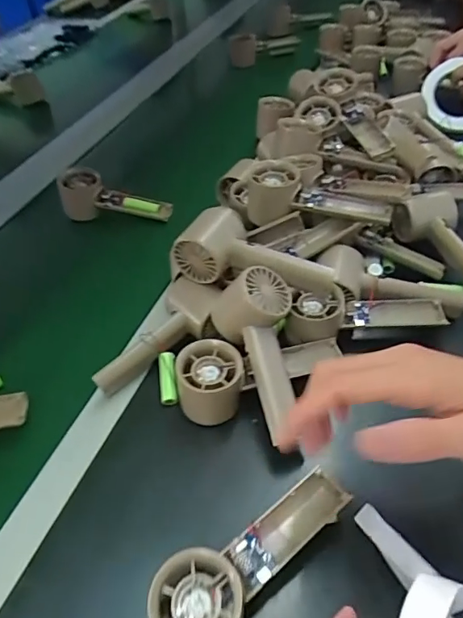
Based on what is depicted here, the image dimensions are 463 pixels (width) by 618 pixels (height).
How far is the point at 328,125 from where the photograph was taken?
2.074 feet

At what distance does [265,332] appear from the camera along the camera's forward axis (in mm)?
431

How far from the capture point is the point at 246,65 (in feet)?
3.551

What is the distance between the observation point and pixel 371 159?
2.003ft

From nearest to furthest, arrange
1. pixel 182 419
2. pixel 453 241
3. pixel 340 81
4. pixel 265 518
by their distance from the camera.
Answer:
pixel 265 518, pixel 182 419, pixel 453 241, pixel 340 81

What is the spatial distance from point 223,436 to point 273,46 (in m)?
0.961

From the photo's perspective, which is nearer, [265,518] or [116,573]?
[265,518]

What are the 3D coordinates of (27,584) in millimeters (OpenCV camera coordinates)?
(-153, 206, 360)

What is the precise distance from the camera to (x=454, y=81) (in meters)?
0.755

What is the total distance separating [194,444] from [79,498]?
10.7 cm

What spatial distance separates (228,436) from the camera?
0.441 metres

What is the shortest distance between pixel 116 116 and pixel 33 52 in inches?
16.15

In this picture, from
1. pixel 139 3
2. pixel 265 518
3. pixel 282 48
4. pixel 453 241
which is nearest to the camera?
pixel 265 518

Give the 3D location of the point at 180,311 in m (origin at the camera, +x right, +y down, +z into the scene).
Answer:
(-0.052, 0.003, 0.485)

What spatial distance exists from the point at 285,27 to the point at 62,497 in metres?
1.084

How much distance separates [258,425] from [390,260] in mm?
254

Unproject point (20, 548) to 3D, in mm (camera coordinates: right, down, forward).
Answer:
(-164, 186, 374)

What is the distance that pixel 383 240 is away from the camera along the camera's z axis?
56.1 cm

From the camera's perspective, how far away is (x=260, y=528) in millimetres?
346

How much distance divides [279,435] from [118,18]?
1.550 metres

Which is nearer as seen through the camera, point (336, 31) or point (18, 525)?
point (18, 525)

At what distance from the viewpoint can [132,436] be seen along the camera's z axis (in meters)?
0.434

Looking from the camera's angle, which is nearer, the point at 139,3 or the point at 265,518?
the point at 265,518
